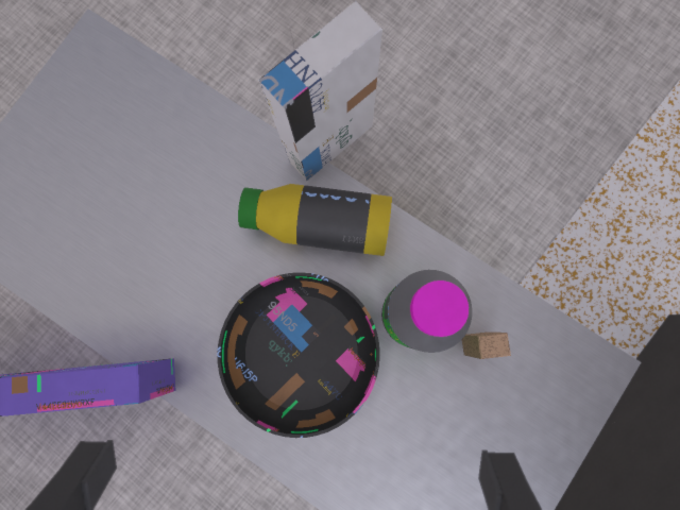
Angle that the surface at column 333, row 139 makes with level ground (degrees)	90
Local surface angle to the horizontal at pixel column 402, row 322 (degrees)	64
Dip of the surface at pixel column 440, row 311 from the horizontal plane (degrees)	0
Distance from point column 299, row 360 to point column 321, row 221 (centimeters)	11
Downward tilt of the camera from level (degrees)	82
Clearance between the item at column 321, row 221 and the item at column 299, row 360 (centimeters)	2
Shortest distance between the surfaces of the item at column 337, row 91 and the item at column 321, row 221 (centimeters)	1
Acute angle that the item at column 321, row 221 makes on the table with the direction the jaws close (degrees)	6
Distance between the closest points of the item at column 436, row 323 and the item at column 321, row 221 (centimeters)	2
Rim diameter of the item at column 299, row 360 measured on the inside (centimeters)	11
